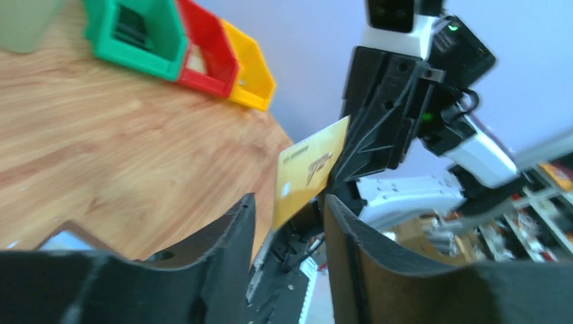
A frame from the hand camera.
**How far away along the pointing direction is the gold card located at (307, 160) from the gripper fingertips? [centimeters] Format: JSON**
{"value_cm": 3.5}

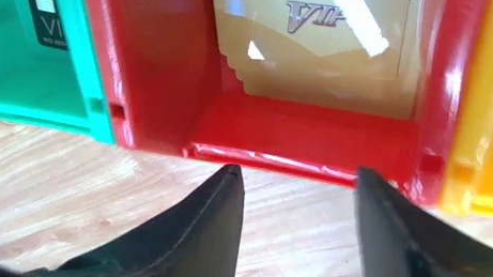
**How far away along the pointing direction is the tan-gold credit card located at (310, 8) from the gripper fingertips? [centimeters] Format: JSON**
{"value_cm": 8.4}

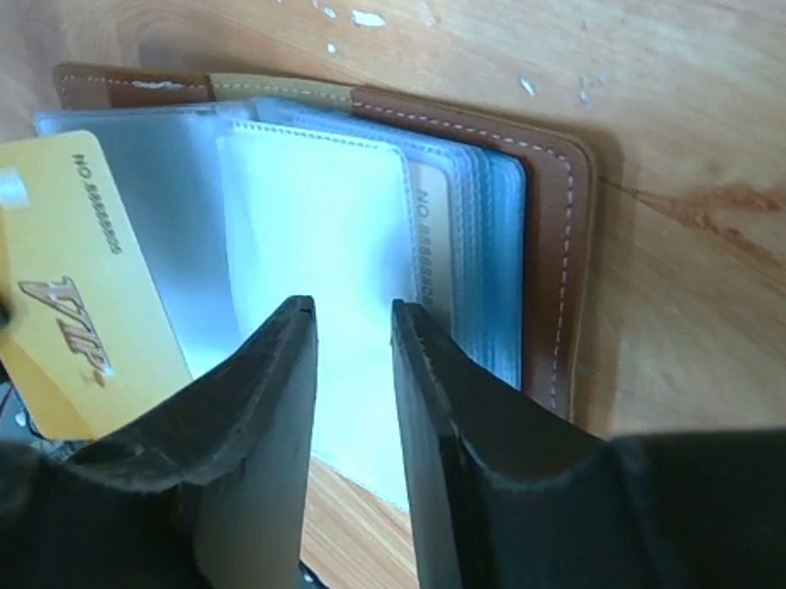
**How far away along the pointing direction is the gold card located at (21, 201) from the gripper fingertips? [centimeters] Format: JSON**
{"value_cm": 2.9}

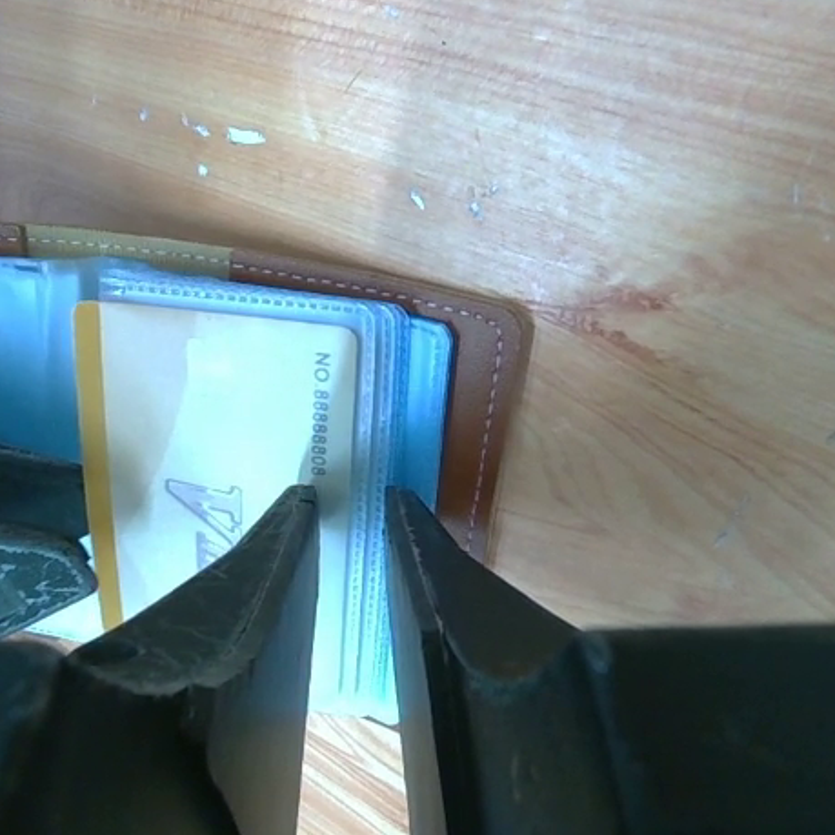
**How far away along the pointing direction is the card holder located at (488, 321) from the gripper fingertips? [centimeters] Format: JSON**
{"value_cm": 1.5}

